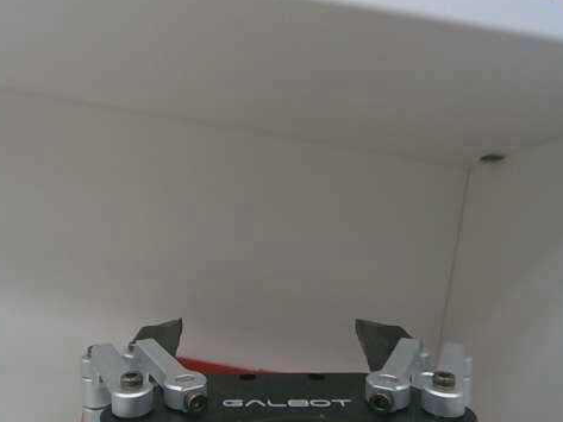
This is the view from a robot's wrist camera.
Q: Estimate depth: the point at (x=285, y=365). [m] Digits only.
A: 0.415
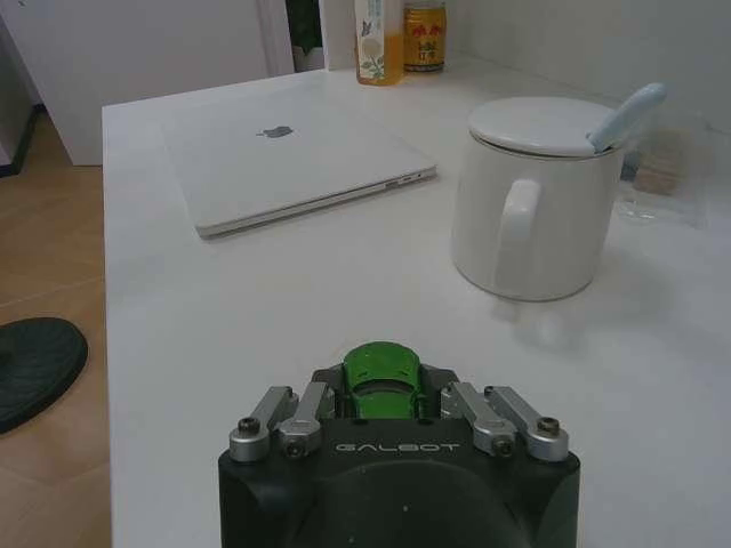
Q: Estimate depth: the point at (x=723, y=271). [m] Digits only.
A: 0.281
